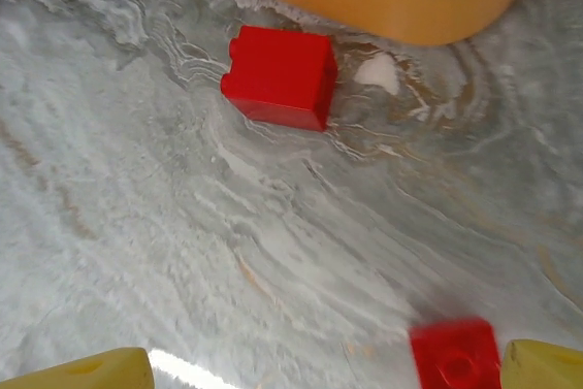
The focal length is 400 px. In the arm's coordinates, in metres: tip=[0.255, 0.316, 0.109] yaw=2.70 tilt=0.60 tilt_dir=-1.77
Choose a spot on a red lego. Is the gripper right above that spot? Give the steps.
Red lego: at (280, 76)
Spot straight below the gripper: (359, 316)
Offset right in the image ≈ -0.026 m
Offset up in the image ≈ 0.099 m
Image right, in the arm's axes = (cos(yaw), sin(yaw)) = (cos(2.70), sin(2.70)) = (-0.904, 0.427)
Image up, in the arm's axes = (-sin(yaw), cos(yaw)) = (-0.427, -0.904)
Move = offset right · image right + offset up · image up = -0.026 · (-0.904, 0.427) + 0.099 · (-0.427, -0.904) = (-0.019, -0.101) m
Goal = tip + move = (0.255, 0.316) + (-0.019, -0.101) = (0.236, 0.215) m
Length of the move = √((-0.019)² + (-0.101)²) = 0.103 m
Lined up (within 0.02 m)? 0.103 ≥ 0.02, so no
